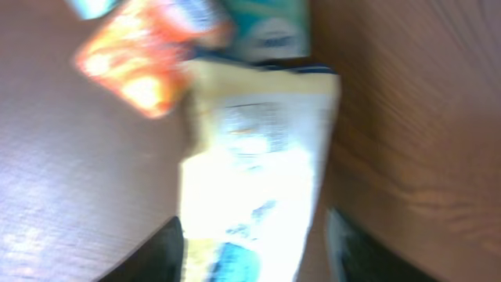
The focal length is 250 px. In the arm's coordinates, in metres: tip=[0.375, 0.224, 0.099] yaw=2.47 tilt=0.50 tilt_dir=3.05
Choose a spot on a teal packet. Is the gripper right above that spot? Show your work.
Teal packet: at (272, 34)
Where the gripper would land: (207, 185)
Gap right in the picture: about 0.047 m
Gap up in the picture: about 0.090 m
Picture right, in the arm's axes = (cos(yaw), sin(yaw)) = (cos(2.47), sin(2.47)) = (-0.783, 0.622)
Picture up, in the arm's axes = (-sin(yaw), cos(yaw)) = (-0.622, -0.783)
Move = gap right * picture right + gap up * picture up = 0.047 * (-0.783, 0.622) + 0.090 * (-0.622, -0.783) = (-0.093, -0.041) m
Goal = tip + move = (0.375, 0.224) + (-0.093, -0.041) = (0.282, 0.183) m
Distance to move = sqrt((-0.093)^2 + (-0.041)^2) = 0.102 m
Lined up (within 0.02 m)? 0.102 >= 0.02, so no
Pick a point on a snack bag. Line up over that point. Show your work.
Snack bag: at (286, 128)
Where the gripper would land: (207, 185)
Gap right in the picture: about 0.044 m
Gap up in the picture: about 0.032 m
Picture right, in the arm's axes = (cos(yaw), sin(yaw)) = (cos(2.47), sin(2.47)) = (-0.783, 0.622)
Picture up, in the arm's axes = (-sin(yaw), cos(yaw)) = (-0.622, -0.783)
Move = gap right * picture right + gap up * picture up = 0.044 * (-0.783, 0.622) + 0.032 * (-0.622, -0.783) = (-0.054, 0.002) m
Goal = tip + move = (0.375, 0.224) + (-0.054, 0.002) = (0.321, 0.226) m
Distance to move = sqrt((-0.054)^2 + 0.002^2) = 0.054 m
Already lined up (within 0.02 m)? 0.054 >= 0.02, so no
